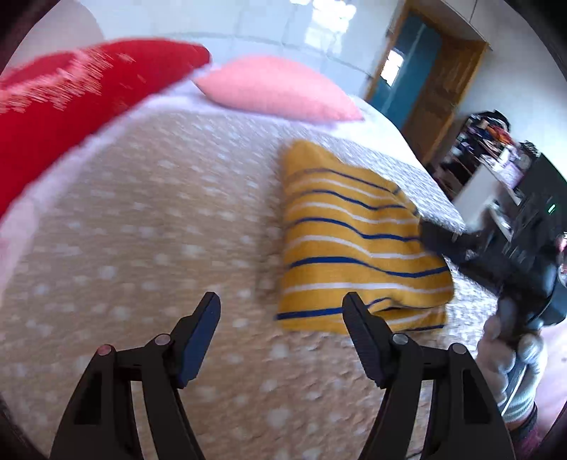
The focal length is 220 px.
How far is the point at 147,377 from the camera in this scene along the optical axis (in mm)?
52

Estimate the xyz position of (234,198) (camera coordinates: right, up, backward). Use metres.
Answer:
(-0.062, 0.050, -0.280)

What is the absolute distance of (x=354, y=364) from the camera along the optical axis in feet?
0.574

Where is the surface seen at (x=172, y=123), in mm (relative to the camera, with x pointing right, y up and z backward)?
(-230, 236, -373)

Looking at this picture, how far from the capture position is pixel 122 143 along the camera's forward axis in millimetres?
299

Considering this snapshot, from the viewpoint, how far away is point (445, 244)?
0.620 ft

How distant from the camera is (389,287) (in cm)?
19.2

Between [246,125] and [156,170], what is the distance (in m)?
0.237

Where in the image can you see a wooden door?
(439, 74)

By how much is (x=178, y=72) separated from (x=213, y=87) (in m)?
0.357

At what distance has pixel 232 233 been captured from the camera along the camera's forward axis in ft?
0.793

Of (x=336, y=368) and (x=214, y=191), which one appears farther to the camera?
(x=214, y=191)

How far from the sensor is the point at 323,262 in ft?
0.623

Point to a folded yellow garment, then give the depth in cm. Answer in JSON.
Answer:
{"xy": [351, 243], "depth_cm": 20.7}

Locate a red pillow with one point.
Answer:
(71, 102)

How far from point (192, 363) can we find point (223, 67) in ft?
1.846

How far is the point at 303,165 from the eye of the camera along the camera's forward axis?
0.300 meters

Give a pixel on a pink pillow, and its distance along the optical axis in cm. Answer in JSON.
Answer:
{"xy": [280, 88], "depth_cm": 42.4}

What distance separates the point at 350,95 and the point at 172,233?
1334 millimetres

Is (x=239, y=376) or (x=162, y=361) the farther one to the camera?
(x=239, y=376)

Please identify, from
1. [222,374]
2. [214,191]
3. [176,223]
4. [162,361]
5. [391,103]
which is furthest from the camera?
[391,103]

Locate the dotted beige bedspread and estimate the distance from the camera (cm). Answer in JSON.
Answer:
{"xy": [149, 247], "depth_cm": 20.3}
